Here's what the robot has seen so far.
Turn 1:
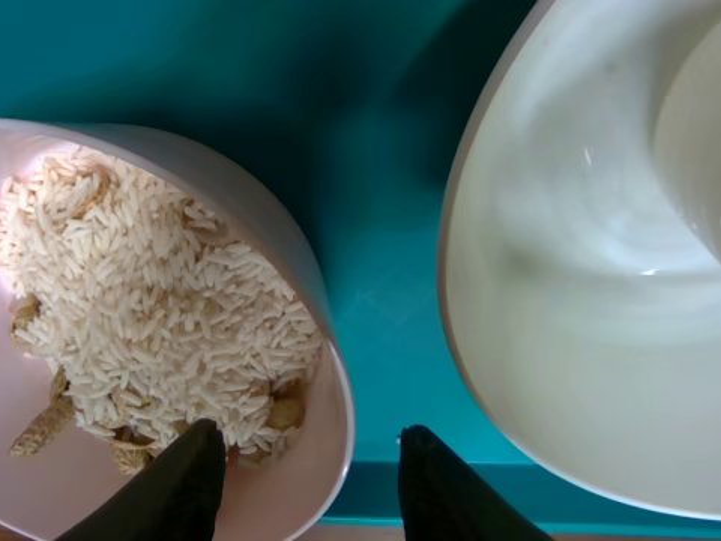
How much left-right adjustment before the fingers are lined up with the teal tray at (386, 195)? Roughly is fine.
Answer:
Right by 2 centimeters
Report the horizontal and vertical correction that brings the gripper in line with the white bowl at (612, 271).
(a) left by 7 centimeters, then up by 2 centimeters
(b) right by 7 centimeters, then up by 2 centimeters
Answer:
b
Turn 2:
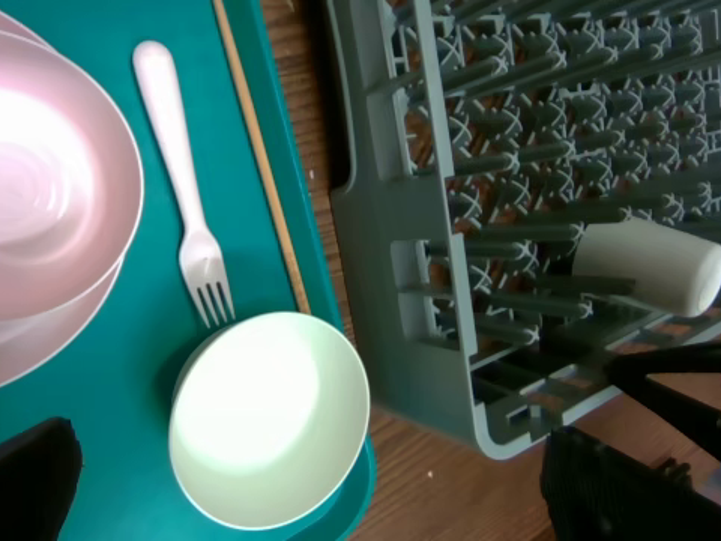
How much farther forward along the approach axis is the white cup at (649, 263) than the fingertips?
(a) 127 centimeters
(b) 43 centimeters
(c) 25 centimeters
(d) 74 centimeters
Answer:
c
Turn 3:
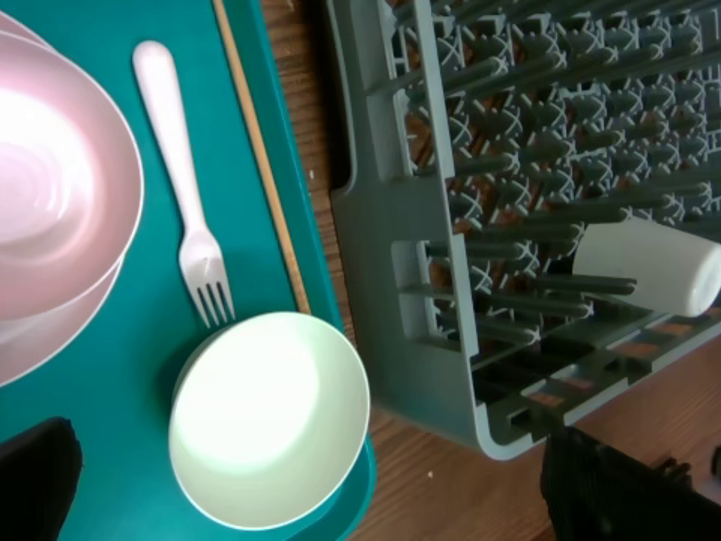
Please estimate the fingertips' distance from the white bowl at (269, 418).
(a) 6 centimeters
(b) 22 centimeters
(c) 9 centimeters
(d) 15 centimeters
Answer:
b
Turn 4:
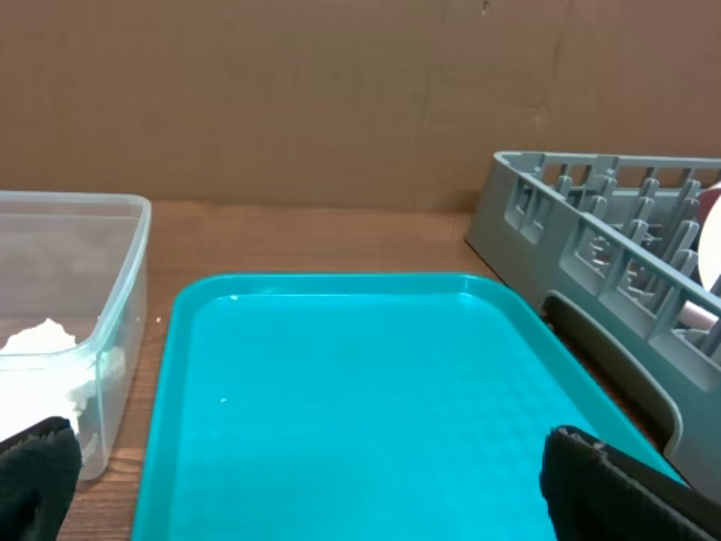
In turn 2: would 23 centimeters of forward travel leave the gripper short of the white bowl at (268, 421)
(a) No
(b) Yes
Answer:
a
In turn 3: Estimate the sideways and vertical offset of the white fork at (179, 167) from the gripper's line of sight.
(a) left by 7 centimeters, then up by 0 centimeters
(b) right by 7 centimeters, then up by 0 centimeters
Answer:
a
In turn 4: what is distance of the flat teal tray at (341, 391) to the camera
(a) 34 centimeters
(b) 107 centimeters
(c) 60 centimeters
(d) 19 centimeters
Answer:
a
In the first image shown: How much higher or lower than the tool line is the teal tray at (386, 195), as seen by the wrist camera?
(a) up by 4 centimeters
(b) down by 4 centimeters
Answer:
a
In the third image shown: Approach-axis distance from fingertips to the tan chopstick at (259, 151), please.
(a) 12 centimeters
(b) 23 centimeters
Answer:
b
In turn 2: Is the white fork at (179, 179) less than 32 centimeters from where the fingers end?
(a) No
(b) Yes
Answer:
b
